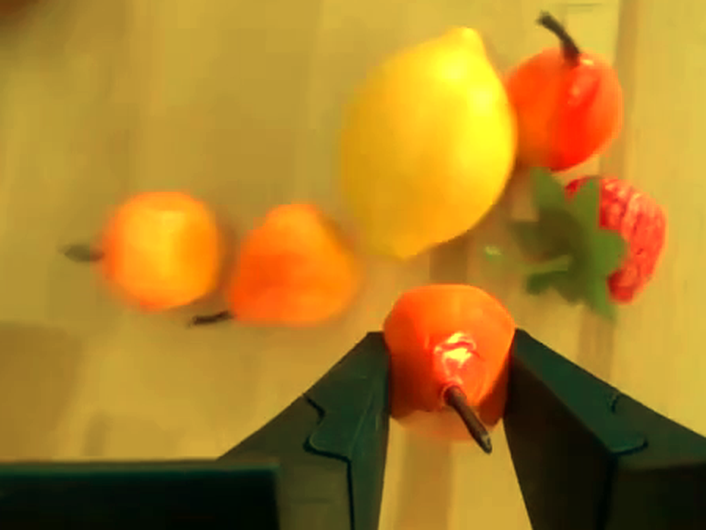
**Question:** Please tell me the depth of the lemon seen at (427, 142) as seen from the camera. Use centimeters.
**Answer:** Approx. 11.1 cm.

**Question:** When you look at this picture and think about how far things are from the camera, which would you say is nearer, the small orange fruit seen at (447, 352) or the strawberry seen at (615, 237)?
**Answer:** The small orange fruit.

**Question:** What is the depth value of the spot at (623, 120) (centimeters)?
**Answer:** Approx. 14.0 cm.

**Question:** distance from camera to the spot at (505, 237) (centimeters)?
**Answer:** Approx. 14.1 cm.

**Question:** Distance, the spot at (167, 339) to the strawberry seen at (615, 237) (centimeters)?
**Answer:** Approx. 12.3 cm.

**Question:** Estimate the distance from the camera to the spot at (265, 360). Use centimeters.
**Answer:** Approx. 14.7 cm.

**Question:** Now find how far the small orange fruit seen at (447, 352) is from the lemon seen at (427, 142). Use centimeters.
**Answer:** Approx. 4.9 cm.

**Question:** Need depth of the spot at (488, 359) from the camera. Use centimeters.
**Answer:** Approx. 8.8 cm.

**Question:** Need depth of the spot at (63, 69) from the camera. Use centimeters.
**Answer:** Approx. 16.2 cm.

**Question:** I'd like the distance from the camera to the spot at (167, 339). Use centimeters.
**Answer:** Approx. 15.1 cm.

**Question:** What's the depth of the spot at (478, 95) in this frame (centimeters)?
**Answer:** Approx. 11.2 cm.

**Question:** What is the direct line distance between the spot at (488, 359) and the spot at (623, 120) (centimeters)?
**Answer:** Approx. 9.5 cm.

